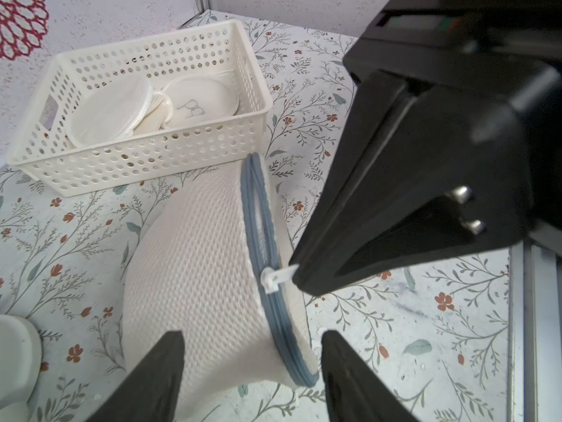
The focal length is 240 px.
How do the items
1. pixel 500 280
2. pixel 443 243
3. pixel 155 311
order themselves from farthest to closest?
pixel 500 280
pixel 155 311
pixel 443 243

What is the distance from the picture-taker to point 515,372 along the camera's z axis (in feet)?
0.814

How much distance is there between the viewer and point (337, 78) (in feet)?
1.541

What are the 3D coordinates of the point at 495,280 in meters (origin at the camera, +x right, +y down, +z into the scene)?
(0.235, 0.072, 0.291)

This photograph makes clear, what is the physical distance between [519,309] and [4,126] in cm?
78.3

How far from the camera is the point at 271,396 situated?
22.4 centimetres

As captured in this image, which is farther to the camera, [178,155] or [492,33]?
[178,155]

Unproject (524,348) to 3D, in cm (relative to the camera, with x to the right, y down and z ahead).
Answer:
(23.5, 12.6, 26.0)

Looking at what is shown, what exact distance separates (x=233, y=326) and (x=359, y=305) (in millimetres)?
195

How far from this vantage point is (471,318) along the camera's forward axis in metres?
0.269

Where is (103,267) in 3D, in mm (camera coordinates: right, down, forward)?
(-220, 65, 270)

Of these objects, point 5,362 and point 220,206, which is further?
point 5,362

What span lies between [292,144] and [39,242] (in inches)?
14.91

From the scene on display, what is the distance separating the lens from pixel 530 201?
8.1 centimetres

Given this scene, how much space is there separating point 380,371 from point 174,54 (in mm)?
565

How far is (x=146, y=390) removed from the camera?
2.39 inches

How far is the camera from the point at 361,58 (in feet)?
0.313

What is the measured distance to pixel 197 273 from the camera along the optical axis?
0.405 feet

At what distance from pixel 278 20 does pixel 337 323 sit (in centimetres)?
69.4

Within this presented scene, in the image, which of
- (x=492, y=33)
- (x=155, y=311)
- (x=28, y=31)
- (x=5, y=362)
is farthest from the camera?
(x=28, y=31)

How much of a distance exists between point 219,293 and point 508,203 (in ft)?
0.373

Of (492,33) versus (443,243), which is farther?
(443,243)

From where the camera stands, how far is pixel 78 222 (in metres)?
0.297
